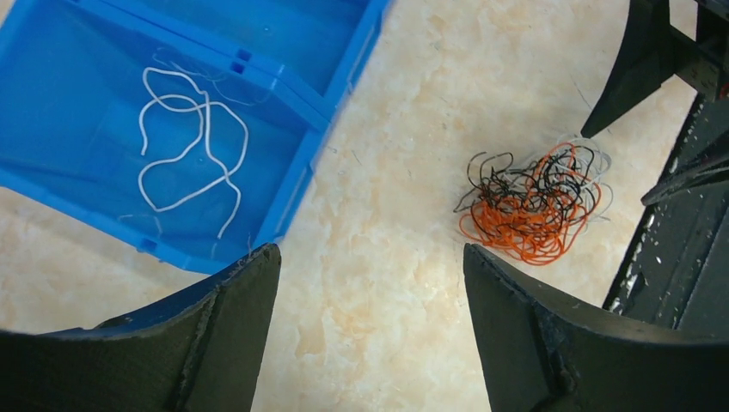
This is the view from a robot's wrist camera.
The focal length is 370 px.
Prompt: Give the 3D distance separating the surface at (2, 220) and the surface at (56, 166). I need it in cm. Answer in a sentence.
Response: Taking depth into account, the surface at (2, 220) and the surface at (56, 166) are 10.2 cm apart.

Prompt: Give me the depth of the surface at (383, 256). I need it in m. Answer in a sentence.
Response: In this image, the depth of the surface at (383, 256) is roughly 0.368 m.

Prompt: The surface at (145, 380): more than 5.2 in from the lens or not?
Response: no

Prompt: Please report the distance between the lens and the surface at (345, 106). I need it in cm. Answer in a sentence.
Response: The camera sees the surface at (345, 106) at a depth of 38.1 cm.

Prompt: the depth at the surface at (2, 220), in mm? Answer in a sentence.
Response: The surface at (2, 220) has a depth from the camera of 369 mm.

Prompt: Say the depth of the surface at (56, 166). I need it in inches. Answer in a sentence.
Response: Along the camera's viewing axis, the surface at (56, 166) is 13.2 in out.

